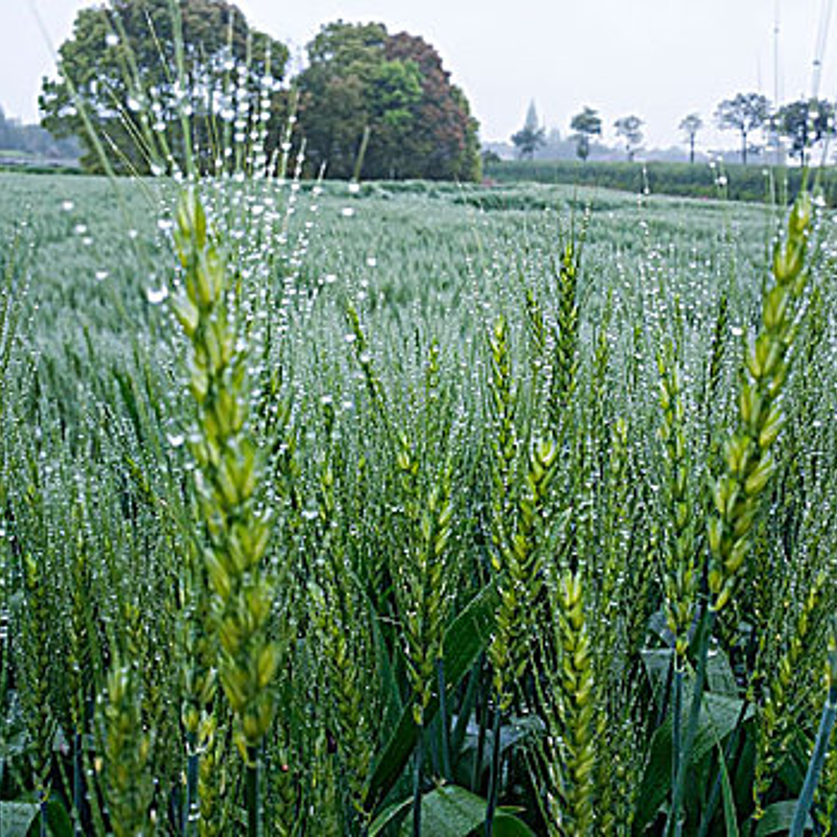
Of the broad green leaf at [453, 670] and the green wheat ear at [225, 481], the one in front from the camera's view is the green wheat ear.
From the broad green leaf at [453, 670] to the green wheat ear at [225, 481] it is 16.2 cm.
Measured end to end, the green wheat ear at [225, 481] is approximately 9.1 cm.
